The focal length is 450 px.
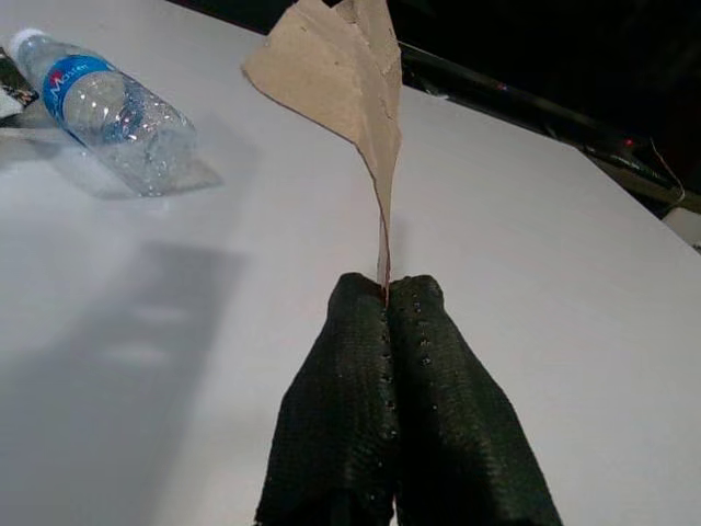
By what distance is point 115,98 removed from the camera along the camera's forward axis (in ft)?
0.86

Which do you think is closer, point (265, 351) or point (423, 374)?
point (423, 374)

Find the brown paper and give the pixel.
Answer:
(340,76)

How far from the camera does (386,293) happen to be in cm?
9.0

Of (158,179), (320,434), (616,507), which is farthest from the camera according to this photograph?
(158,179)

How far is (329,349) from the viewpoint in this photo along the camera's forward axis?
6.9 cm

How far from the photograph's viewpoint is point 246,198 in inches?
11.72

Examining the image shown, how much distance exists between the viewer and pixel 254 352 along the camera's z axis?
202mm

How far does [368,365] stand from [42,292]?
184 millimetres

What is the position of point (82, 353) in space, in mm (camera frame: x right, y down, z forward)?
(-105, 38, 174)

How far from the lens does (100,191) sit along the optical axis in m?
0.25

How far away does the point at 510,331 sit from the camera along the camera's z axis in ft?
0.93

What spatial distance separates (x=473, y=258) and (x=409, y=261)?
0.07 meters

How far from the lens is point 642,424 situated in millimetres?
255

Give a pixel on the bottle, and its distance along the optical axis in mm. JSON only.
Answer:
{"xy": [105, 105], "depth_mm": 261}

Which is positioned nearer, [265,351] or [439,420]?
[439,420]

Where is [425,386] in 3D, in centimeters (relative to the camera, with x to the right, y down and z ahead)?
(1.1, 1.9, 6.5)

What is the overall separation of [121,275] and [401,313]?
0.18 meters
